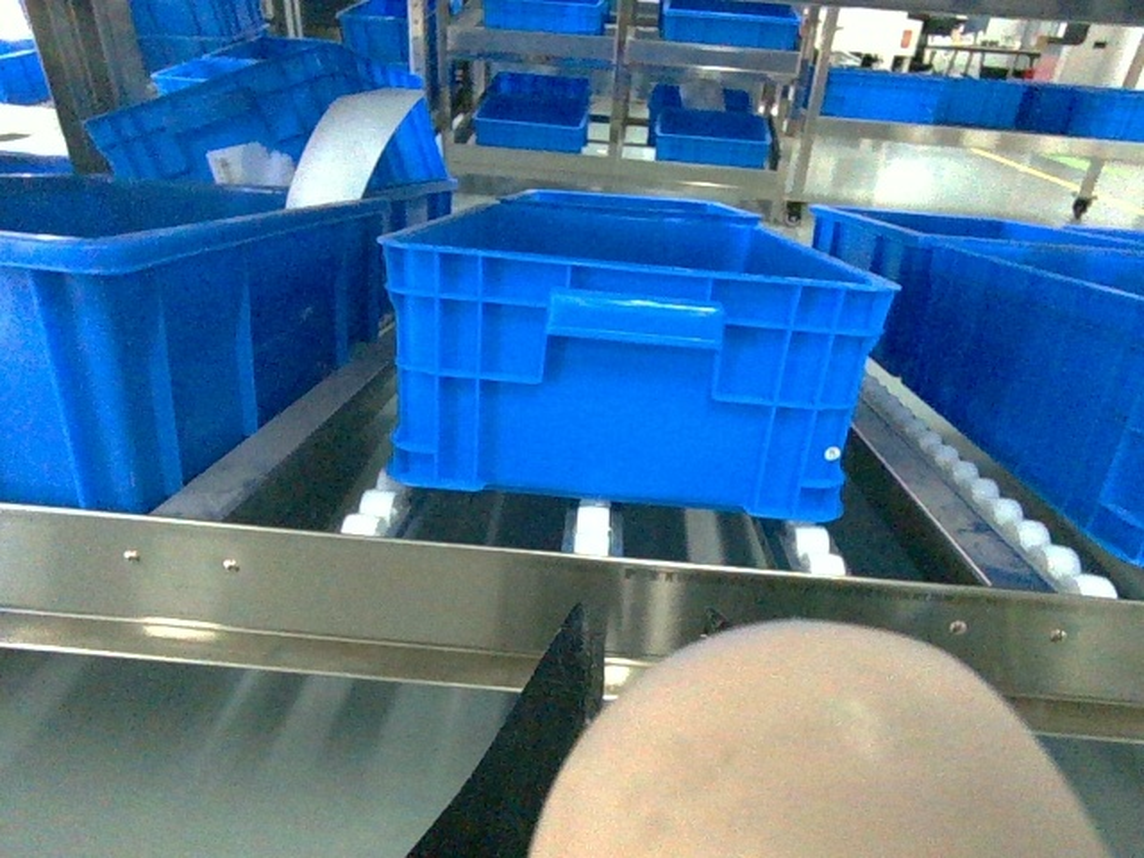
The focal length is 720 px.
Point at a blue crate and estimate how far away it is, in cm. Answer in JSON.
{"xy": [737, 331], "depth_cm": 43.9}
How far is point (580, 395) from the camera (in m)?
0.465
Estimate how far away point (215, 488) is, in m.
0.451
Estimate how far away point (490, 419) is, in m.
0.473
